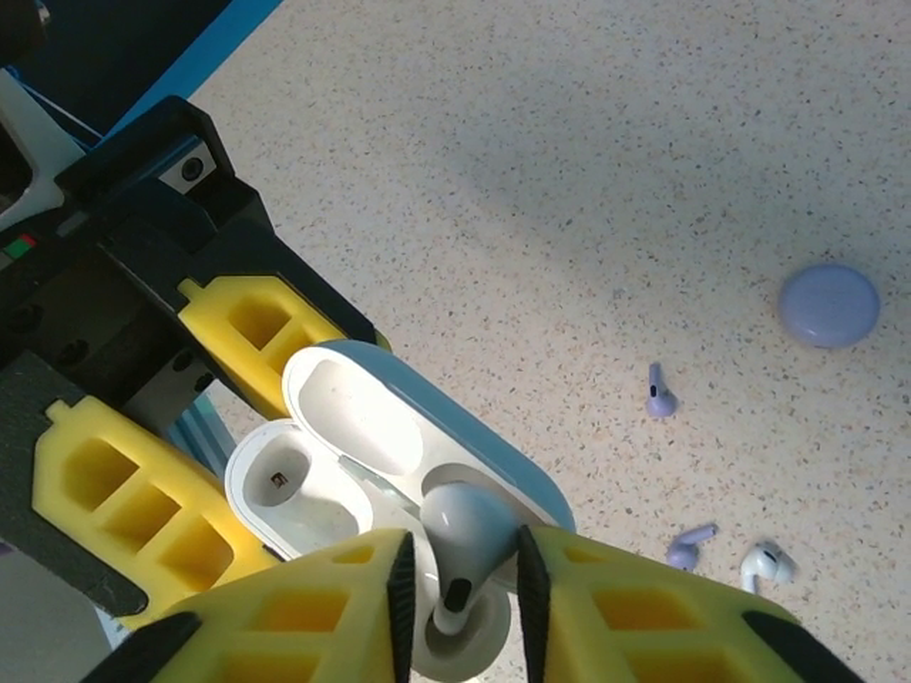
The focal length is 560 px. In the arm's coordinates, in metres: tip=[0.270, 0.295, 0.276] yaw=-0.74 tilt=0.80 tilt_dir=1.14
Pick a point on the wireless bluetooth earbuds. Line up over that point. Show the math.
Wireless bluetooth earbuds: at (467, 534)
Where the gripper would land: (465, 554)
Offset right in the picture ≈ 0.002 m
Offset up in the picture ≈ 0.003 m
Picture right, in the arm's axes = (cos(yaw), sin(yaw)) = (cos(-0.74), sin(-0.74)) = (0.738, -0.674)
Picture up, in the arm's axes = (-sin(yaw), cos(yaw)) = (0.674, 0.738)
Move = offset right × picture right + offset up × picture up = 0.002 × (0.738, -0.674) + 0.003 × (0.674, 0.738) = (0.003, 0.001) m
New position = tip + move = (0.270, 0.295) + (0.003, 0.001) = (0.273, 0.296) m
Distance to move = √(0.003² + 0.001²) = 0.003 m
Already lined up (within 0.02 m)? 0.003 < 0.02, so yes
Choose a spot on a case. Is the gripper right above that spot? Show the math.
Case: at (285, 484)
Where the gripper would land: (465, 554)
Offset right in the picture ≈ -0.036 m
Offset up in the picture ≈ 0.012 m
Picture right, in the arm's axes = (cos(yaw), sin(yaw)) = (cos(-0.74), sin(-0.74)) = (0.738, -0.674)
Picture up, in the arm's axes = (-sin(yaw), cos(yaw)) = (0.674, 0.738)
Move = offset right × picture right + offset up × picture up = -0.036 × (0.738, -0.674) + 0.012 × (0.674, 0.738) = (-0.018, 0.033) m
New position = tip + move = (0.270, 0.295) + (-0.018, 0.033) = (0.252, 0.328) m
Distance to move = √((-0.018)² + 0.033²) = 0.038 m
Lined up (within 0.02 m)? 0.038 ≥ 0.02, so no
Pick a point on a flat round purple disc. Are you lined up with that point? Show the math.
Flat round purple disc: at (829, 305)
Where the gripper would land: (465, 554)
Offset right in the picture ≈ 0.138 m
Offset up in the picture ≈ 0.117 m
Picture right, in the arm's axes = (cos(yaw), sin(yaw)) = (cos(-0.74), sin(-0.74)) = (0.738, -0.674)
Picture up, in the arm's axes = (-sin(yaw), cos(yaw)) = (0.674, 0.738)
Move = offset right × picture right + offset up × picture up = 0.138 × (0.738, -0.674) + 0.117 × (0.674, 0.738) = (0.181, -0.007) m
New position = tip + move = (0.270, 0.295) + (0.181, -0.007) = (0.451, 0.288) m
Distance to move = √(0.181² + (-0.007)²) = 0.181 m
Lined up (within 0.02 m)? 0.181 ≥ 0.02, so no
